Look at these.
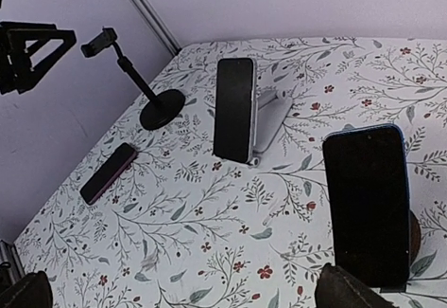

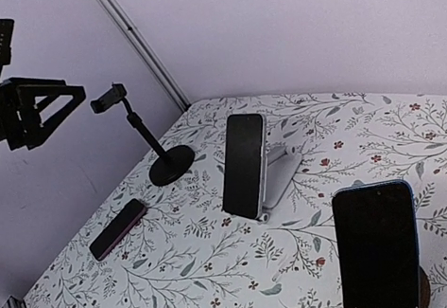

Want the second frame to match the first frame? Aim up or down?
down
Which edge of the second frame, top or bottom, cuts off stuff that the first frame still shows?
bottom
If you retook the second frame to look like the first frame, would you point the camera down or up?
down
